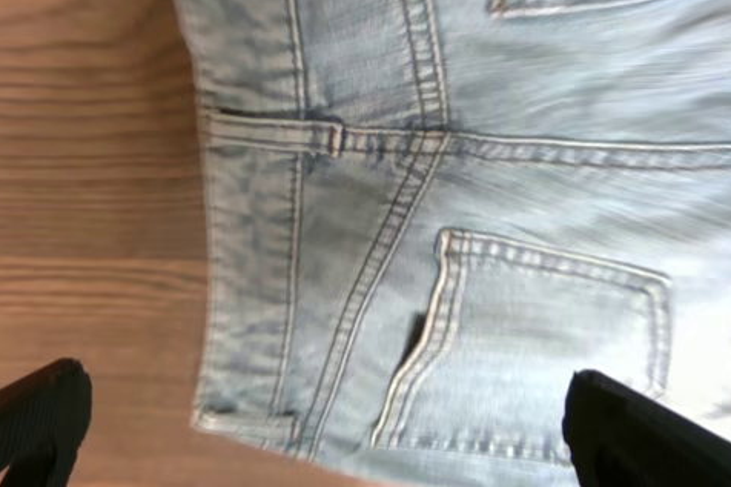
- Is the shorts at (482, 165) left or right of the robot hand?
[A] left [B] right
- B
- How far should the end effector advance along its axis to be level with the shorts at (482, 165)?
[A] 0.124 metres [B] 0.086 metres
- A
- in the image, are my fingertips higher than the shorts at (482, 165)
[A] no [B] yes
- A
